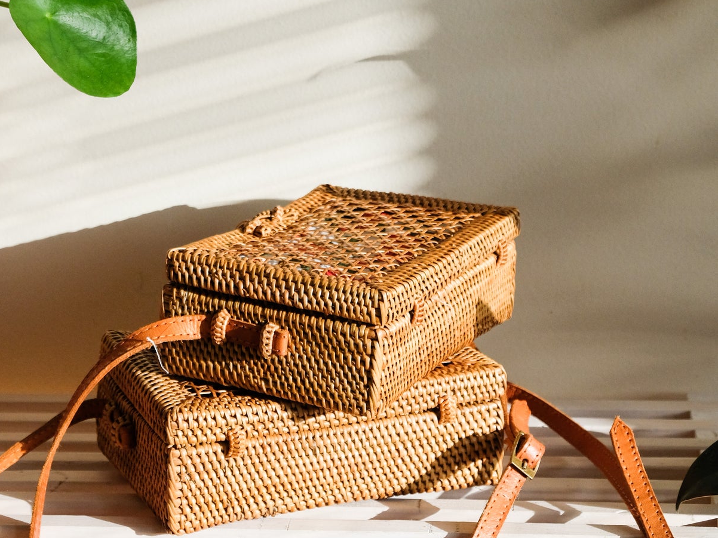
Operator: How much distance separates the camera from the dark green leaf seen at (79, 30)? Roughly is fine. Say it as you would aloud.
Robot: seventy-four centimetres
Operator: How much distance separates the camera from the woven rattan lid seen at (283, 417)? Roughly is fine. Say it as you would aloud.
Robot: seventy-two centimetres
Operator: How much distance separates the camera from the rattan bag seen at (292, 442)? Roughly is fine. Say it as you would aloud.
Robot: seventy-two centimetres
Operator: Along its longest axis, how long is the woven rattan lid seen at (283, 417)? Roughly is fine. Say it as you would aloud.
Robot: eighteen centimetres
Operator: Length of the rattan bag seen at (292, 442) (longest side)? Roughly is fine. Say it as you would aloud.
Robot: twenty centimetres
